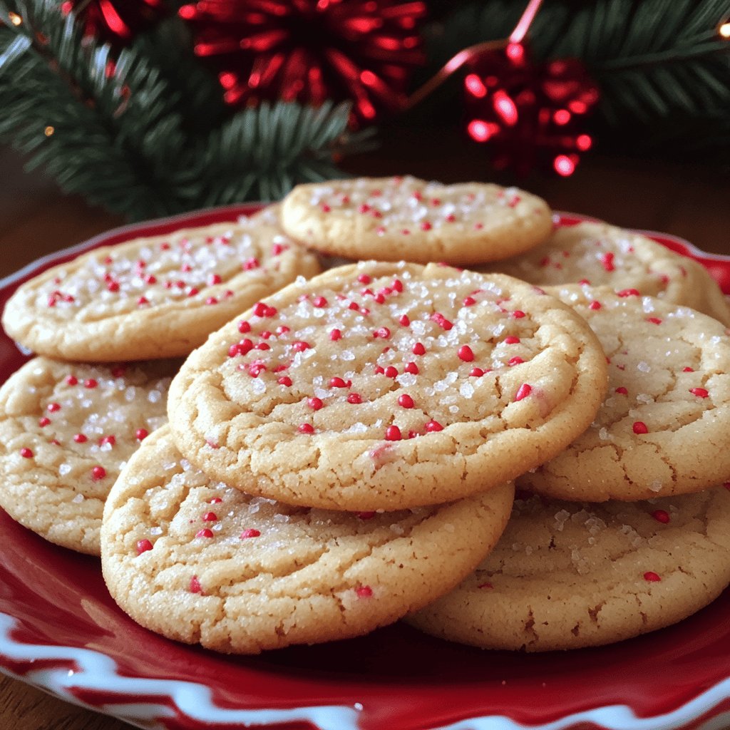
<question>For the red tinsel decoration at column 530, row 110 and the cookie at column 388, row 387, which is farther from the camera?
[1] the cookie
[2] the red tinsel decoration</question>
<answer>[2] the red tinsel decoration</answer>
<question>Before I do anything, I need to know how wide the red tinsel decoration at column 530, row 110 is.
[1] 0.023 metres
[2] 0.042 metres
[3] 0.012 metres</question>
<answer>[2] 0.042 metres</answer>
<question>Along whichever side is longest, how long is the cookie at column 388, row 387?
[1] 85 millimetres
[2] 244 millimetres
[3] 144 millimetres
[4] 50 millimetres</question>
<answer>[1] 85 millimetres</answer>
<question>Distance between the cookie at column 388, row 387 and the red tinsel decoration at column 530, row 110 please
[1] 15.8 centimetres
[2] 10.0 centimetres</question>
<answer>[1] 15.8 centimetres</answer>
